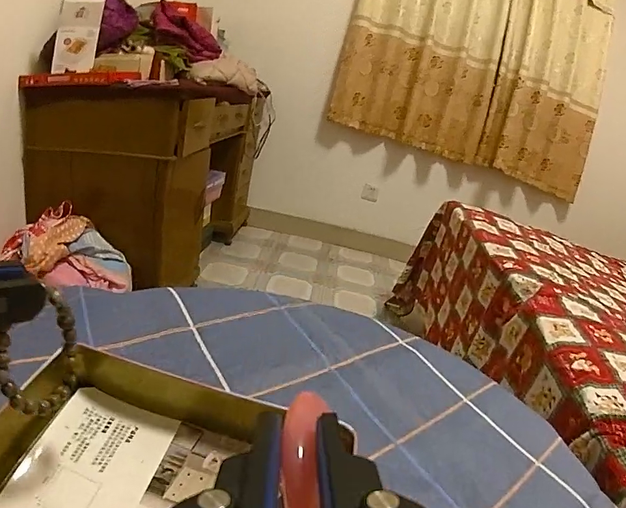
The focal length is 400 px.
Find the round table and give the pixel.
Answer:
[371, 374]

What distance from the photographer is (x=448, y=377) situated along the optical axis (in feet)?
1.140

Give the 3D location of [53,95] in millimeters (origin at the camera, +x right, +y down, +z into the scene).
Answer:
(-786, -537, 984)

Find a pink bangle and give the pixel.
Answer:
(303, 485)

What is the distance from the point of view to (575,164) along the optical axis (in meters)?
1.939

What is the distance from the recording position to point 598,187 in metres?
2.006

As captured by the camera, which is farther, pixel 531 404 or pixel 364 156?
pixel 364 156

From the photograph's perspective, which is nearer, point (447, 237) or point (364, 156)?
point (447, 237)

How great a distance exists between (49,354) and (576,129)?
2499 millimetres

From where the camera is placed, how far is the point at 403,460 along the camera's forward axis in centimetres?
25.4

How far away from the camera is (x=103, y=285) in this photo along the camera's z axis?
104.0 centimetres

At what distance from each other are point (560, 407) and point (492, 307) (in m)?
0.360

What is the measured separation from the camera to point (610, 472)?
295 millimetres

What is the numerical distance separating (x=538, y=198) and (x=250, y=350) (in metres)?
2.318

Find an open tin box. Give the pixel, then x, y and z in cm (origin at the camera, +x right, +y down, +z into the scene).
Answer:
(150, 381), at (-10.4, 7.9, 23.0)

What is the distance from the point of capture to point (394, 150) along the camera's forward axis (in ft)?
7.034

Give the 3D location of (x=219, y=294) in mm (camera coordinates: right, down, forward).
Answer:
(-94, 40, 392)

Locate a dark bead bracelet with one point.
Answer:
(36, 365)

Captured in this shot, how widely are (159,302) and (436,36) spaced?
6.745 feet

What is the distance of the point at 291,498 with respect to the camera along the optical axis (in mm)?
99

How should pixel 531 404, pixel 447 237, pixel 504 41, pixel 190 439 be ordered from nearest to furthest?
pixel 190 439 < pixel 531 404 < pixel 447 237 < pixel 504 41
